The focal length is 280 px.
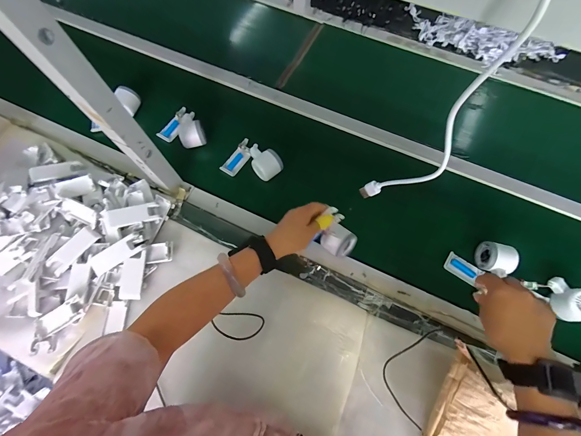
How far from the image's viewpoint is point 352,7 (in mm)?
855

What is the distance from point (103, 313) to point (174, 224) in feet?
0.695

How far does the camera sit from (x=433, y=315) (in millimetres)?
543

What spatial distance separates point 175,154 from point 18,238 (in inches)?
13.77

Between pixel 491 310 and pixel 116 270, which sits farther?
pixel 116 270

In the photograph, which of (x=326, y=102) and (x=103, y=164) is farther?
(x=326, y=102)

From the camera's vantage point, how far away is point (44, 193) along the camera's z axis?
1.854 ft

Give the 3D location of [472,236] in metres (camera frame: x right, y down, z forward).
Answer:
(0.466, 0.049, 0.708)

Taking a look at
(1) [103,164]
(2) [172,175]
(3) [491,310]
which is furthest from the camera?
(1) [103,164]

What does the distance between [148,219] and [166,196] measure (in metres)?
0.070

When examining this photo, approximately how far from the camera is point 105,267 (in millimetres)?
533

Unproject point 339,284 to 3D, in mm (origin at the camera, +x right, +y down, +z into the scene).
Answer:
(102, 138, 570)

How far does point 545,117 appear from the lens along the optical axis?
1072 mm

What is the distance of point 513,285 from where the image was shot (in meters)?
0.381

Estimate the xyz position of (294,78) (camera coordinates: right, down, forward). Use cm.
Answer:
(1.3, -39.6, 78.4)

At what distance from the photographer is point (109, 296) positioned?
1.745ft

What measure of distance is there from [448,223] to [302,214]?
1.662ft

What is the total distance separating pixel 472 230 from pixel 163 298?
72.6 centimetres

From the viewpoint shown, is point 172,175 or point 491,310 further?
point 172,175

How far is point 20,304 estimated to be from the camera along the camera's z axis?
527 mm

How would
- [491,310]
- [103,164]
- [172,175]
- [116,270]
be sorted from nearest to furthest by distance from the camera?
[491,310] < [116,270] < [172,175] < [103,164]

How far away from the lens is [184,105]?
0.724 m

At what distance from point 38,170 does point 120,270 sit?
309 mm
